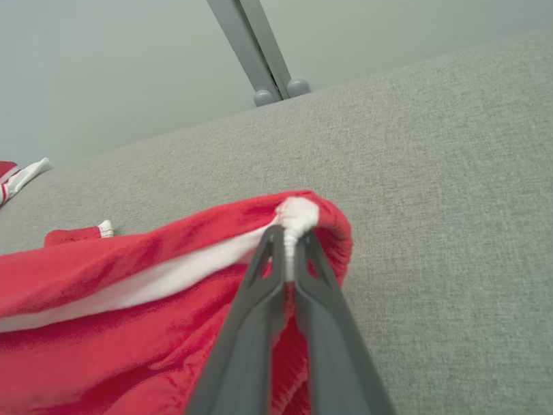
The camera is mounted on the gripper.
Can you estimate how far point (64,104) is from the garment at (67,347) in metres? Answer: 0.751 meters
Please tell me the depth of the garment at (67,347) as seen from the camera. Give it in metres. Answer: 0.143 meters
Is point (180,29) more distant from the camera than 0.3 meters? Yes or no? Answer: yes
Is distance camera to point (459,403) smaller than 0.3 meters? Yes or no? Answer: yes
